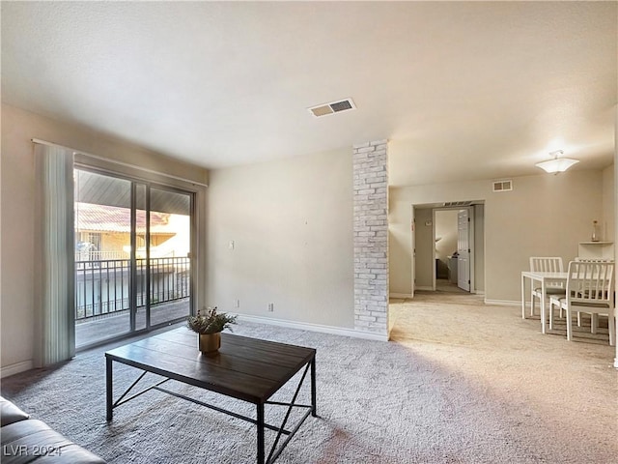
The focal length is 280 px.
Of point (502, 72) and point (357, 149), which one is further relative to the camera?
point (357, 149)

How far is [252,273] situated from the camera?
446 centimetres

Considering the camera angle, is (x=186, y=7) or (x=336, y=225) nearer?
(x=186, y=7)

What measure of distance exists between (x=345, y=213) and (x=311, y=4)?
255 cm

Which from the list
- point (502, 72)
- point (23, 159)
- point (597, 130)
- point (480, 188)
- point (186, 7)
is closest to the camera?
point (186, 7)

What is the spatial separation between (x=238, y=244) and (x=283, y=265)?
92 cm

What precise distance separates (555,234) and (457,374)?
4.30m

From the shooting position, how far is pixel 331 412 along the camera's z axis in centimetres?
201

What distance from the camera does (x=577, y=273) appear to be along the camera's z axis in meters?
3.41

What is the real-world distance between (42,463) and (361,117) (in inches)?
125

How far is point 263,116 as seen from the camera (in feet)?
9.45

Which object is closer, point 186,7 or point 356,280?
point 186,7

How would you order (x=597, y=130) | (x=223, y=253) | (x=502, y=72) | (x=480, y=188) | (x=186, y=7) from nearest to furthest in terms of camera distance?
1. (x=186, y=7)
2. (x=502, y=72)
3. (x=597, y=130)
4. (x=223, y=253)
5. (x=480, y=188)

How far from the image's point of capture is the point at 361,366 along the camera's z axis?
277 centimetres

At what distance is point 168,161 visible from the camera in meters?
4.26

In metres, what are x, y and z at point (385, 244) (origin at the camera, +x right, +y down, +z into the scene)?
(0.99, 0.16, 3.54)

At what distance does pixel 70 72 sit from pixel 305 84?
181 cm

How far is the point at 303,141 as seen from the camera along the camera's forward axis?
3.60 metres

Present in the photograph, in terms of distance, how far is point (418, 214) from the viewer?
7438 millimetres

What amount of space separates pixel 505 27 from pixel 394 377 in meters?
2.75

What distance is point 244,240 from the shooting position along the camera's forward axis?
4.54 m

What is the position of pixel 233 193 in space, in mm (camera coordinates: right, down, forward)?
(-1290, -649, 4688)

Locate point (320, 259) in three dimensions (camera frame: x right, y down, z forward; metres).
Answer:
(0.16, 0.40, 3.98)
